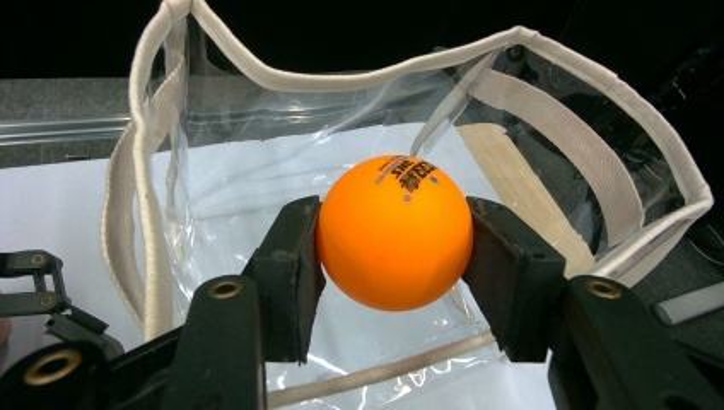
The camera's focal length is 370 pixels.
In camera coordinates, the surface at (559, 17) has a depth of 119 centimeters.
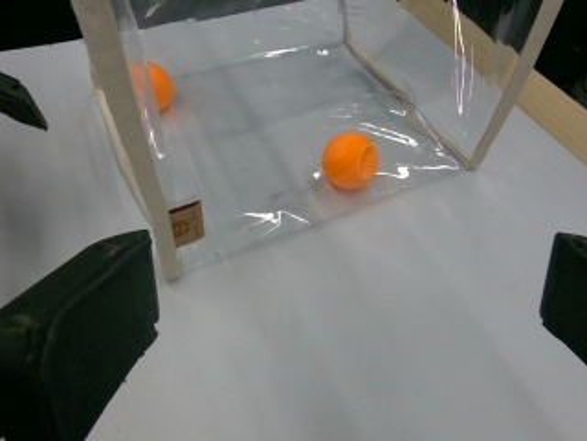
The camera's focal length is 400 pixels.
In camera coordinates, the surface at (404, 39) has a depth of 41 centimeters.
